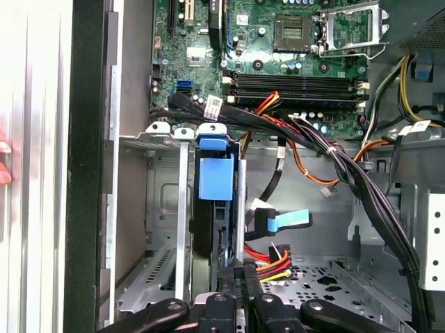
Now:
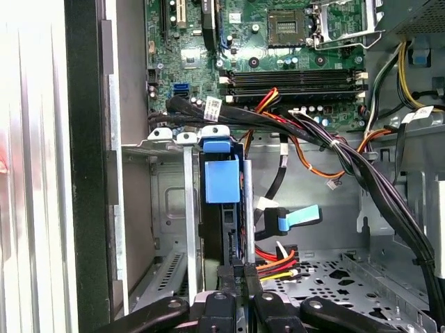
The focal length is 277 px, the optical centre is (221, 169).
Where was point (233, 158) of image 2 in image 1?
[229, 157]
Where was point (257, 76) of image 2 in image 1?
[260, 79]
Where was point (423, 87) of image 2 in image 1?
[424, 101]
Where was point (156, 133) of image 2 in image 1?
[155, 126]
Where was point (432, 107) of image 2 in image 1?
[429, 121]
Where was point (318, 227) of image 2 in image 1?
[309, 233]
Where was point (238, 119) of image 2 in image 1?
[238, 120]
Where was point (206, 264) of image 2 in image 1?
[195, 260]
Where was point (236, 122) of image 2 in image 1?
[235, 122]
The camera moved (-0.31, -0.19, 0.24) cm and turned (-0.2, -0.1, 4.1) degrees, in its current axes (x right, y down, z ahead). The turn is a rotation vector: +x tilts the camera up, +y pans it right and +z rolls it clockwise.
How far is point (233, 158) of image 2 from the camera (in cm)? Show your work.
In image 1: (229, 157)
Lens distortion: small
Without the rotation = (229, 157) rotated by (0.2, 0.1, -4.1) degrees = (229, 155)
Parallax in x = 229 - 233 = -4 px, too small to triangulate
Depth ≈ 18.9 cm
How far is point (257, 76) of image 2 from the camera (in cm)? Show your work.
In image 1: (260, 79)
Lens distortion: small
Without the rotation = (260, 79) rotated by (0.2, 0.1, -4.1) degrees = (254, 75)
Parallax in x = 254 - 257 = -3 px, too small to triangulate
Depth ≈ 30.1 cm
